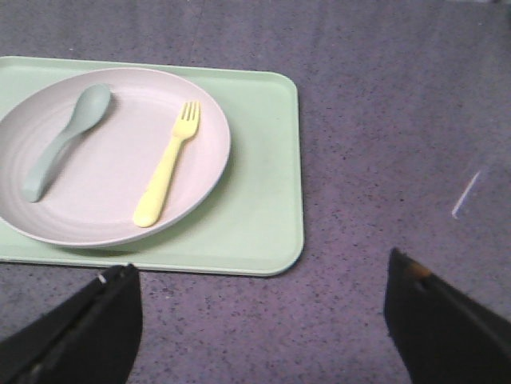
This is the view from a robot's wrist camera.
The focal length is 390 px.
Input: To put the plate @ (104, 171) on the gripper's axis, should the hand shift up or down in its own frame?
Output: It's down in the gripper's frame.
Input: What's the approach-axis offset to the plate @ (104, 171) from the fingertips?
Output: Looks like 258 millimeters.
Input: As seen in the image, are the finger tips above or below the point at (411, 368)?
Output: The finger tips appear above the point at (411, 368) in the image.
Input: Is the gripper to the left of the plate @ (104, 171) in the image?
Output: No.
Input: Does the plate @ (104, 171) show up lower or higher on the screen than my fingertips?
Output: The plate @ (104, 171) is higher in the picture.
